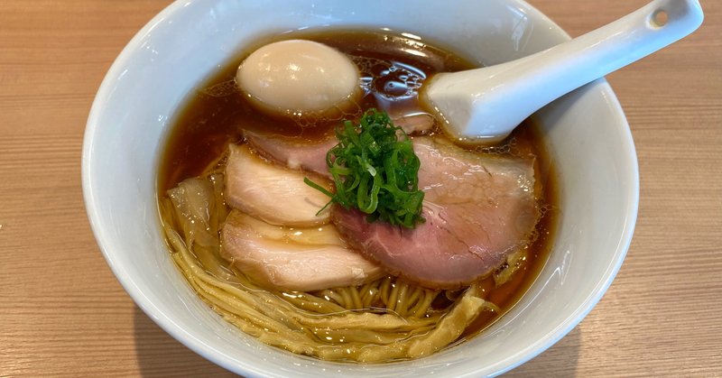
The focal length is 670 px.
Kindly provide the distance between the soft boiled egg at (299, 78) and the scallion garnish at (375, 170).
A) 0.13 meters B) 0.07 meters
B
How far off is the chashu pork slice at (454, 218) from whoever took this picture?
A) 0.26 meters B) 0.39 meters C) 0.18 meters
A
Estimate the distance that separates the point at (180, 225) and the chashu pork slice at (454, 218).
A) 0.17 meters B) 0.11 meters C) 0.42 meters D) 0.27 meters
B
